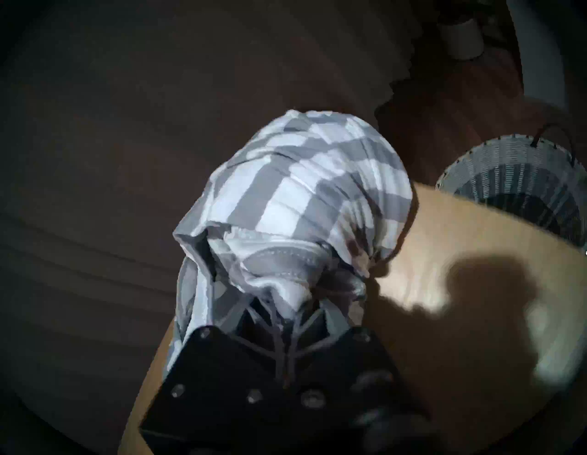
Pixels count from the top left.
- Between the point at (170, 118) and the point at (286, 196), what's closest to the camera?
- The point at (286, 196)
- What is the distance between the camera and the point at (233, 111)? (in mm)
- 776 millimetres
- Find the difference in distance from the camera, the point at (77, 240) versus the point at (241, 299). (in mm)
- 476 millimetres
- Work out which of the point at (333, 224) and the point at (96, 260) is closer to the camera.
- The point at (333, 224)
